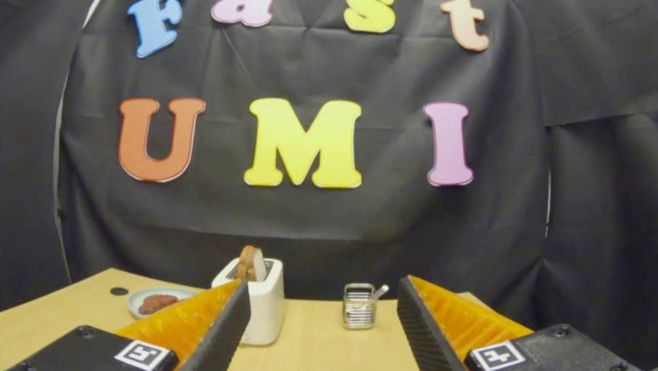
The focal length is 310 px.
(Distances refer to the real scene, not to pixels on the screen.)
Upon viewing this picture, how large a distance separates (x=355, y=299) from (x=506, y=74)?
102.7cm

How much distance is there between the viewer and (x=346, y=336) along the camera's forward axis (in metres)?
0.594

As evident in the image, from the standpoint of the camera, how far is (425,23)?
936 millimetres

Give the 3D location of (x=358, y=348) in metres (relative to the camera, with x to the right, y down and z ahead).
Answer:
(0.060, 0.387, 0.550)

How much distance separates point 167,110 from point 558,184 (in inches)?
55.08

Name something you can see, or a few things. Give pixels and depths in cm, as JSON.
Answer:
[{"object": "pale wooden table", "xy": [316, 357], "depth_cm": 51.2}]

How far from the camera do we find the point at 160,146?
855 millimetres

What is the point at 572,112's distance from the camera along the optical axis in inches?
32.38

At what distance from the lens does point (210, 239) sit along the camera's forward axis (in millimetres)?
854

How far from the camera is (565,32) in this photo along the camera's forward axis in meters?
0.764

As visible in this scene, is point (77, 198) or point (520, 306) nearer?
point (77, 198)

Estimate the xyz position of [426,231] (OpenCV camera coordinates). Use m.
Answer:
(0.300, 0.168, 0.910)

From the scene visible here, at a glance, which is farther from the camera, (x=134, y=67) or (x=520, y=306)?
(x=520, y=306)

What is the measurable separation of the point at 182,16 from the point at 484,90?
1.139 m

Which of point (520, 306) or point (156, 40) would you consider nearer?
point (156, 40)

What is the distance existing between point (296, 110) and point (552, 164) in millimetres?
963

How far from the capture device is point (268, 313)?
0.549 meters

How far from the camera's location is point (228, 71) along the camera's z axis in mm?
879
